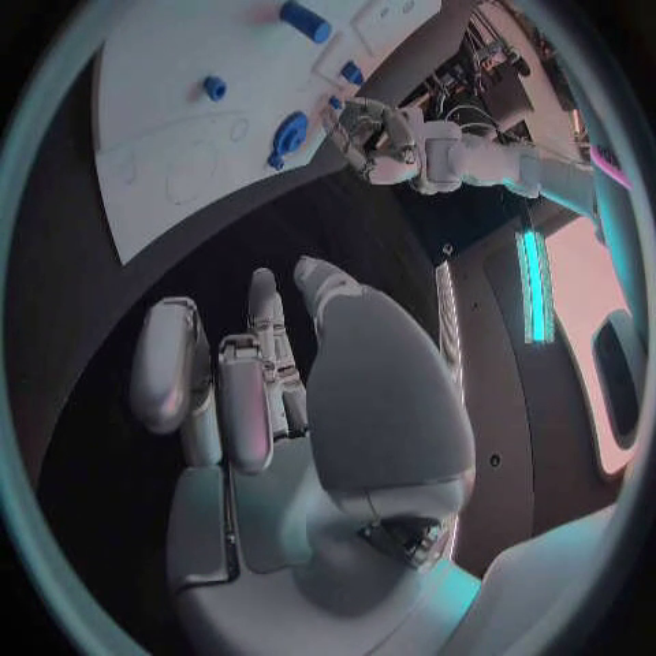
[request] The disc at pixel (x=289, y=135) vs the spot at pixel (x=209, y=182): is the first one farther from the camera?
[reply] Yes
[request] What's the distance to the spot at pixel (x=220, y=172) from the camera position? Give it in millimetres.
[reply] 172 mm
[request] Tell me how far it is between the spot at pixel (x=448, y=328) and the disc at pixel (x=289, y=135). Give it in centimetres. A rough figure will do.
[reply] 238 cm
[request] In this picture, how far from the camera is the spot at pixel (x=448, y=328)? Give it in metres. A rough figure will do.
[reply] 1.96 m
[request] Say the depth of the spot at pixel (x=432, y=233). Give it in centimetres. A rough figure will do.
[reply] 249 cm
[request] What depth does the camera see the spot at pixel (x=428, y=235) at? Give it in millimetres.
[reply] 2528 mm
